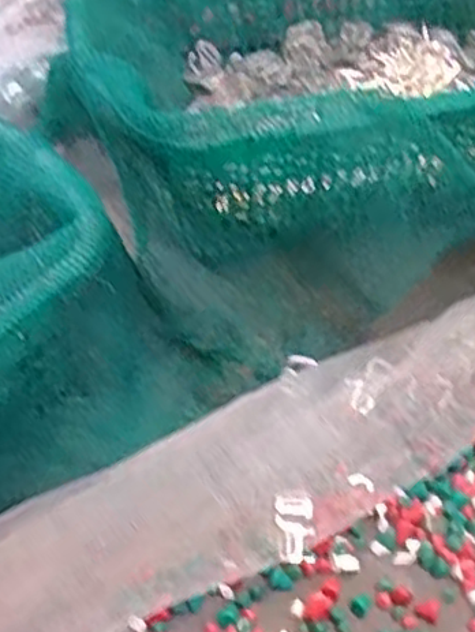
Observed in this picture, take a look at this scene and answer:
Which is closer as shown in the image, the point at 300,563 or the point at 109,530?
the point at 109,530

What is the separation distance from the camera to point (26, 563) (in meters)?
0.489

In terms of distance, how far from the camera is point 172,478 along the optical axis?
0.522m

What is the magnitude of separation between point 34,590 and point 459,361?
1.183ft

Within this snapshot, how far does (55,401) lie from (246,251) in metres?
0.260

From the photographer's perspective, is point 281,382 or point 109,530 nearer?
point 109,530

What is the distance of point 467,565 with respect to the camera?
1.792ft

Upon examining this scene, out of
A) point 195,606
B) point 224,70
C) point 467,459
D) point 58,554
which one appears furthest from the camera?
point 224,70

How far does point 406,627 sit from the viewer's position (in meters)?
0.524

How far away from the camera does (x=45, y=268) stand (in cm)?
54.0

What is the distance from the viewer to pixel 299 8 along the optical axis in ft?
3.070

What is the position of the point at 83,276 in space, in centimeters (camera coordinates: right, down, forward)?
(-10.2, -2.6, 55.9)

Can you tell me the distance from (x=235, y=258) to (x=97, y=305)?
203 mm

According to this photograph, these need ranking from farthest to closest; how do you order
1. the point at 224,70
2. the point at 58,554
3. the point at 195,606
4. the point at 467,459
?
the point at 224,70 → the point at 467,459 → the point at 195,606 → the point at 58,554

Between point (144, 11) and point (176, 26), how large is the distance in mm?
46

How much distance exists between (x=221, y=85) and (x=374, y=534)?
1.743ft

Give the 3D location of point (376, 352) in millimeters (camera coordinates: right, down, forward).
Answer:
(110, 29, 639)

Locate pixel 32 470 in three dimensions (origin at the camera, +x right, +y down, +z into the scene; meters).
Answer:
(-0.142, 0.107, 0.566)

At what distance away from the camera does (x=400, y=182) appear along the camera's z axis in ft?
2.416

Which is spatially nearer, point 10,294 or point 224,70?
point 10,294

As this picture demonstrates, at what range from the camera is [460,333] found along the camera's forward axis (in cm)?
64.5

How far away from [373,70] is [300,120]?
0.280 meters

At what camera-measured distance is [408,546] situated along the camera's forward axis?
559mm
